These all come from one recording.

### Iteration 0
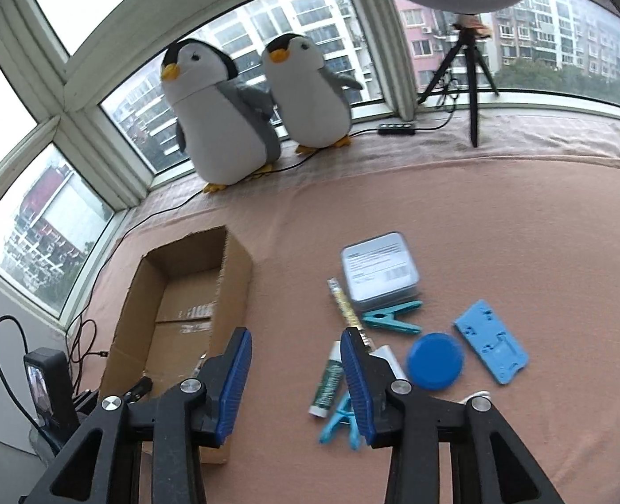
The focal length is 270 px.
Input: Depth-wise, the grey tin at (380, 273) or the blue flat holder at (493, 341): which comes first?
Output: blue flat holder
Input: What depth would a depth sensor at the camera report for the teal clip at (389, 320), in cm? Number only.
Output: 23.5
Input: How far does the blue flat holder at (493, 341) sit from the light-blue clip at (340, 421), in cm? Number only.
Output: 14.9
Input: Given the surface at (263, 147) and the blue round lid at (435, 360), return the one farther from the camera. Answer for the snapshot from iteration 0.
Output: surface at (263, 147)
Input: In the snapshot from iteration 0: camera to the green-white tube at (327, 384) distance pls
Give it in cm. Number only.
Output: 21.5

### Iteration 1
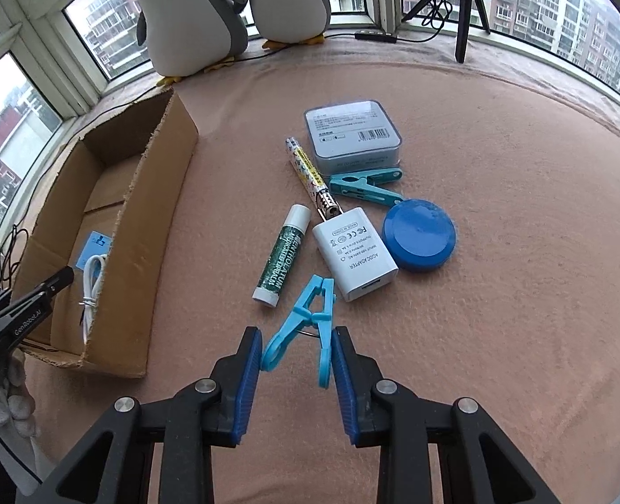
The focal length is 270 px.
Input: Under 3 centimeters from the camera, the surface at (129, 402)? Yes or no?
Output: no
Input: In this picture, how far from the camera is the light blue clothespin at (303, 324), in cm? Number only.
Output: 11.7

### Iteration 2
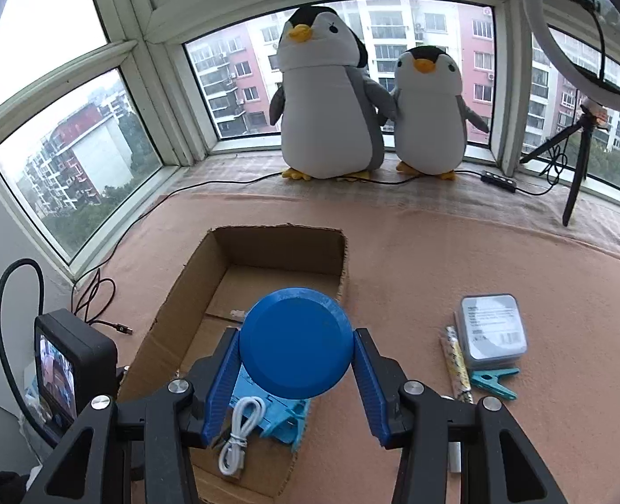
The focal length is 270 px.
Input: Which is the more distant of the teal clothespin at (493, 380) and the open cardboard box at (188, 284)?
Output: open cardboard box
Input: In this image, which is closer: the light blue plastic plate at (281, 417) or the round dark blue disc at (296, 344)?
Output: round dark blue disc

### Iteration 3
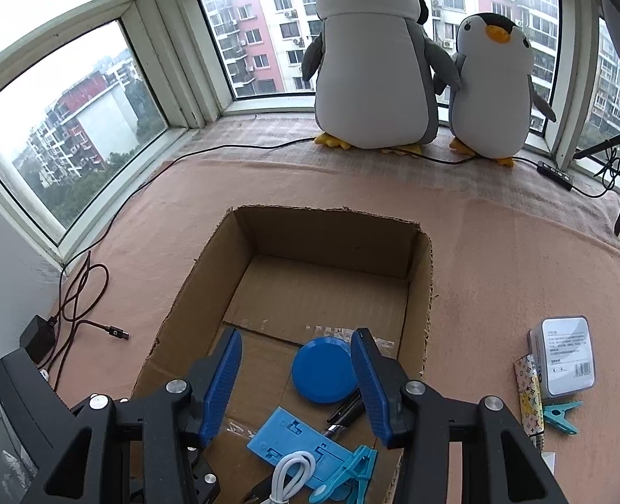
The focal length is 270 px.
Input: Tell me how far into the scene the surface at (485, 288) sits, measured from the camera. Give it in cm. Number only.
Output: 21.4

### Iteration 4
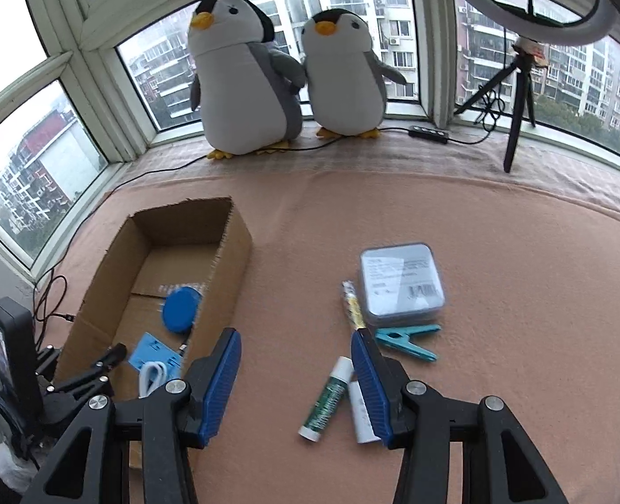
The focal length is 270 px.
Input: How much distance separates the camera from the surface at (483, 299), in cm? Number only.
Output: 21.8
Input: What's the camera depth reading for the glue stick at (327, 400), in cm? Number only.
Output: 18.1
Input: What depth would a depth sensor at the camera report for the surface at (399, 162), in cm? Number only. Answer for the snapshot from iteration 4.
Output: 36.6
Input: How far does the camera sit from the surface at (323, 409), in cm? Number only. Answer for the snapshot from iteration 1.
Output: 13.7
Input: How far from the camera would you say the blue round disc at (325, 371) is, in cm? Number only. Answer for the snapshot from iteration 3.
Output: 17.9
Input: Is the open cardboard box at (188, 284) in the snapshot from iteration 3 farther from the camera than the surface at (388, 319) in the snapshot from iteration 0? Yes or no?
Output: no
